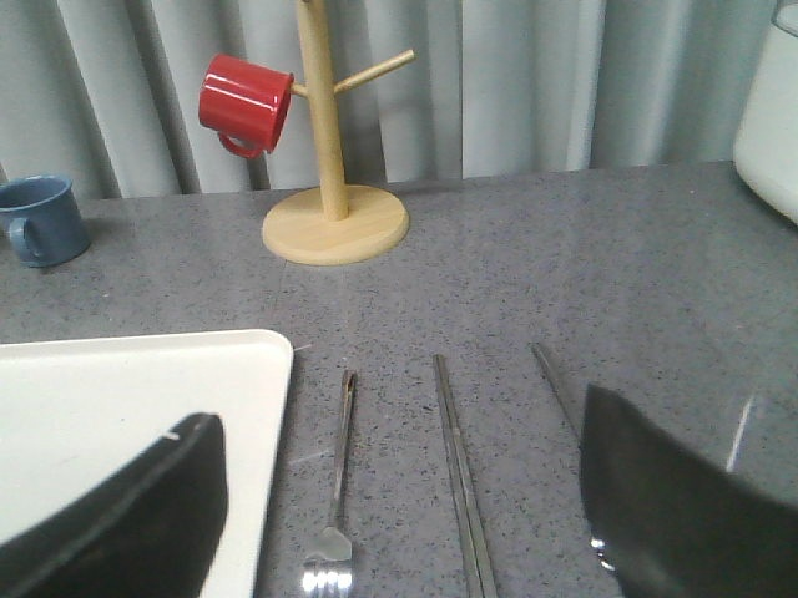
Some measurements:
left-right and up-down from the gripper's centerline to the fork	Left 4.0cm, then down 18.3cm
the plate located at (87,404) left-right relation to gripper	Left
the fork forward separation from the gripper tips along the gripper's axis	15.9cm
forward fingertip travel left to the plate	27.8cm
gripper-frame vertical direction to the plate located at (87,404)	Down
